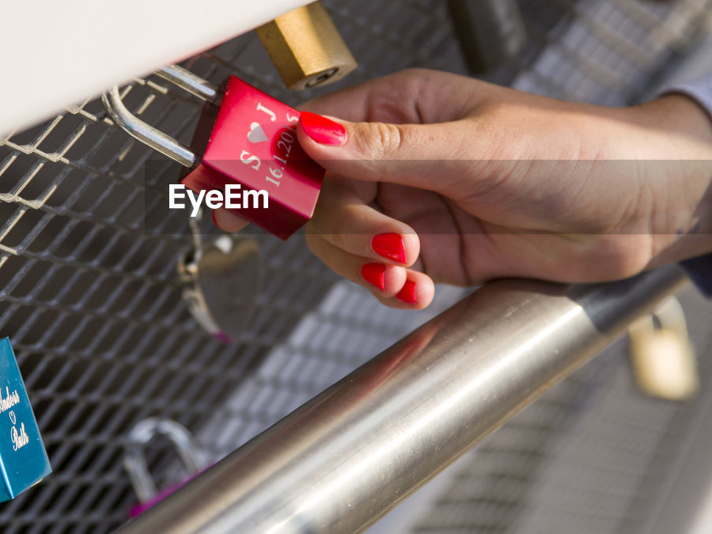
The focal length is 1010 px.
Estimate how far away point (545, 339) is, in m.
0.30
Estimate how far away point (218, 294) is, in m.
0.43
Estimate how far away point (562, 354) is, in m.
0.30
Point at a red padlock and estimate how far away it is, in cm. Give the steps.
Position in the image: (237, 151)
Endpoints: (115, 89), (316, 202)
Span in pixels = √((316 - 115)² + (202 - 89)²) = 231 px
Physical span ≈ 6.9 cm
Distance = focal length · physical span / span in pixels = 1010 · 6.9 / 231 = 30.2 cm
